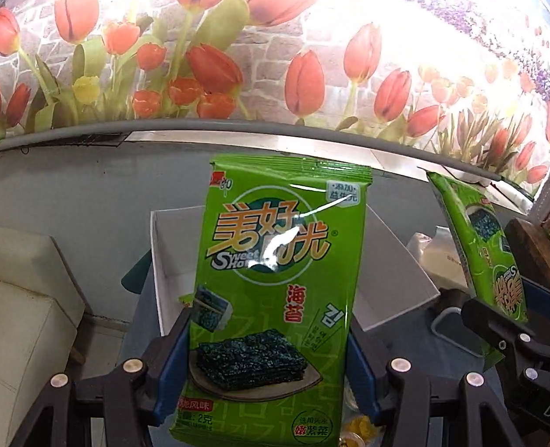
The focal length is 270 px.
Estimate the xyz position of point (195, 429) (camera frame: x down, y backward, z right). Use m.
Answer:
(0.084, -0.083, -0.032)

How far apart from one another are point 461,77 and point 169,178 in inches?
22.19

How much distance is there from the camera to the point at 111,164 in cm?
43.4

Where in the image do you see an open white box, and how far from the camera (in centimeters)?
[386, 277], 34.5 centimeters

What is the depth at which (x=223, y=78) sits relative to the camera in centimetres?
33.5

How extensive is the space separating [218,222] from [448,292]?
401 millimetres

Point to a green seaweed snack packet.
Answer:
(281,290)

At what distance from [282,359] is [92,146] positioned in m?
0.505

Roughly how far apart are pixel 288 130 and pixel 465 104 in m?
0.345

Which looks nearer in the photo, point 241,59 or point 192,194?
point 241,59

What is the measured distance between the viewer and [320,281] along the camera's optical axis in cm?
10.4

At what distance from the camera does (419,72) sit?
0.340 m

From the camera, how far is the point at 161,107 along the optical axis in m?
0.347

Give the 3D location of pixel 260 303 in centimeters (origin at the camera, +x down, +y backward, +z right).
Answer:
(3.1, -10.3, -0.6)

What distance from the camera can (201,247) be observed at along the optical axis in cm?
10.8

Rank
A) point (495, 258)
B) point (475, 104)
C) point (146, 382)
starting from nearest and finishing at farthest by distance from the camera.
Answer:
point (146, 382), point (495, 258), point (475, 104)

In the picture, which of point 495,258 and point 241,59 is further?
point 241,59

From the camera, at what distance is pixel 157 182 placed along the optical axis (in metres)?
0.466

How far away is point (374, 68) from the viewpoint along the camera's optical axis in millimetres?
339
